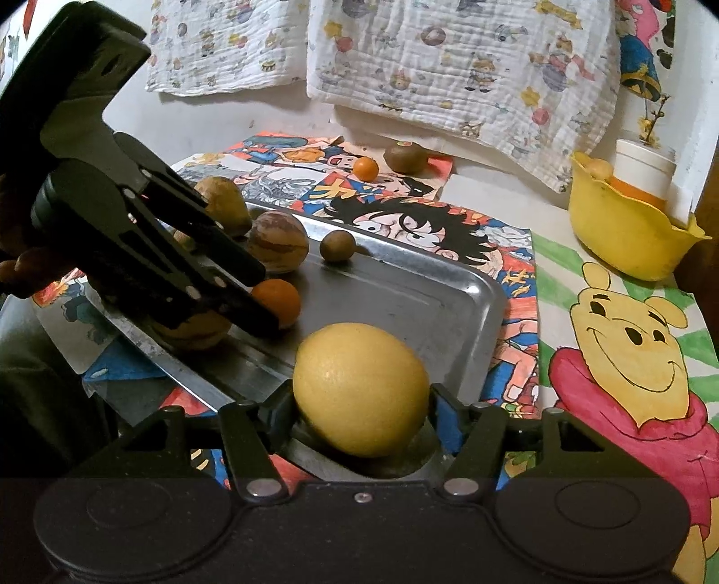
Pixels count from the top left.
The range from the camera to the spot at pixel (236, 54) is 0.482 m.
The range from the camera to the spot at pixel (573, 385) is 0.190 m.
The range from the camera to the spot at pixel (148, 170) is 0.152 m.
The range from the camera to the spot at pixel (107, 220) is 0.095 m.
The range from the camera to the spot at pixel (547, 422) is 0.077 m.
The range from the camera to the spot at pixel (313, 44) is 0.382 m.
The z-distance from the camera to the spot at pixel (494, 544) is 0.040 m.
